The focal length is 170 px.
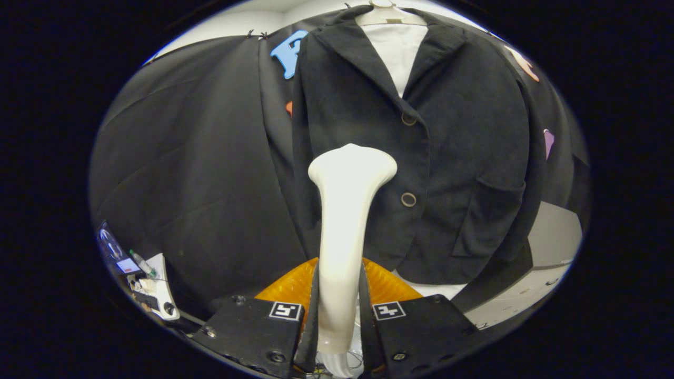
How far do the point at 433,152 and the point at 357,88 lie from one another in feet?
0.433

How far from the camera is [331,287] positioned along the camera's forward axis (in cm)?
9.9

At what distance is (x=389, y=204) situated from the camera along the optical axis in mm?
222

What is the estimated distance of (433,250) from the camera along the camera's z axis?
0.724ft

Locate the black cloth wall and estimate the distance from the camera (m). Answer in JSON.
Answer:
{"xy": [200, 157], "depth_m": 0.525}

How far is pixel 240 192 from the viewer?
0.721 meters

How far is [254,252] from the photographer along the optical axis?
0.826m

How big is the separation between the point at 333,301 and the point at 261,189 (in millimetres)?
839

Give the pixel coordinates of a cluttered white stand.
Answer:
(158,290)

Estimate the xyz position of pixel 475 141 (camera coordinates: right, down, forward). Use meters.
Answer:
(0.155, -0.067, 0.142)

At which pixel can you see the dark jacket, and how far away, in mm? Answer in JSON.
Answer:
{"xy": [410, 157], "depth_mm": 186}

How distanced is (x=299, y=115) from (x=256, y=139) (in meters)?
0.601

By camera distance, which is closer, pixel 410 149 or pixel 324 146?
pixel 410 149

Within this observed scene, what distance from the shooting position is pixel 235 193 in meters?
0.701

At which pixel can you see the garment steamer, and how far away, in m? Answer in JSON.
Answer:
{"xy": [344, 220], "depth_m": 0.124}

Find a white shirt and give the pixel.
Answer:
[398, 52]

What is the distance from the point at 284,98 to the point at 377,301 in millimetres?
898

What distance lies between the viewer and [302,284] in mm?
94

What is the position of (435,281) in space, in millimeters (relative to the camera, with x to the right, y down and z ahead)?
(174, 192, 234)

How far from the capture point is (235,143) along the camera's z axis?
2.105ft

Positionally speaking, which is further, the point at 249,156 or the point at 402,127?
the point at 249,156

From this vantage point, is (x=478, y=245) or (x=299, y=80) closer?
(x=478, y=245)

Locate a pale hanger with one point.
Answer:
[389,16]
